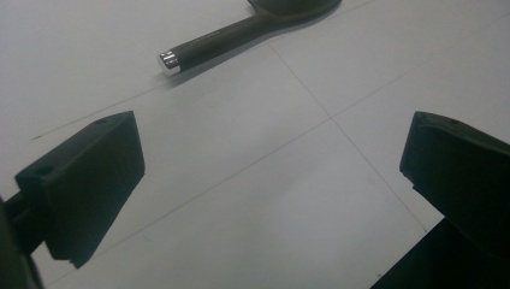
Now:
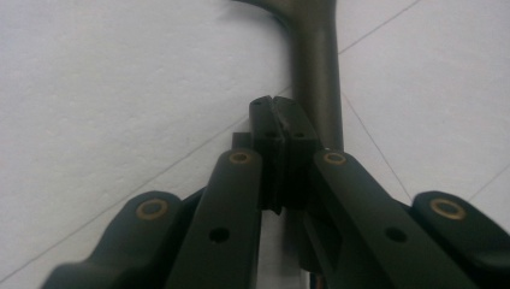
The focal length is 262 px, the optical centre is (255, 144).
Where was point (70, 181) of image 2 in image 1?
[146, 74]
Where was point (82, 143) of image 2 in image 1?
[154, 61]
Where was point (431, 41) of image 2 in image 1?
[325, 39]
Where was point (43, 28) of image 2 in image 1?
[148, 23]
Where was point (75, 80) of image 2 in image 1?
[156, 39]
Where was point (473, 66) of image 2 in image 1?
[349, 50]
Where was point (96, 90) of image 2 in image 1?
[164, 44]
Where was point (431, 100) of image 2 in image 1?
[326, 61]
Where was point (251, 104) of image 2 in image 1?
[232, 51]
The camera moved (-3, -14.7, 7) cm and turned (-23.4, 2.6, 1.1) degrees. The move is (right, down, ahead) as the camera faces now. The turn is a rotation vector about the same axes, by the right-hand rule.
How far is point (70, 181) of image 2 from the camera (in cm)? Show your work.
Same point in image 1: (146, 74)
Lens distortion: small
Without the rotation = (146, 74) rotated by (23.4, -2.6, -1.1) degrees = (101, -64)
Parallax in y = -64 - 181 = -245 px
Pixels from centre = -64 - 144 = -208 px
Depth = (focal length · move down - pixels from centre · move ahead) / parallax = (262 · (-14.7) - (-208) · 7) / (-245) = (-3851.4 - (-1456)) / (-245) = -2395.4 / (-245) = 9.8 cm
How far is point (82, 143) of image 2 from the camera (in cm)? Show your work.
Same point in image 1: (154, 61)
Lens distortion: small
Without the rotation = (154, 61) rotated by (23.4, -2.6, -1.1) degrees = (108, -85)
Parallax in y = -85 - 143 = -228 px
Pixels from centre = -85 - 144 = -229 px
Depth = (focal length · move down - pixels from centre · move ahead) / parallax = (262 · (-14.7) - (-229) · 7) / (-228) = (-3851.4 - (-1603)) / (-228) = -2248.4 / (-228) = 9.9 cm
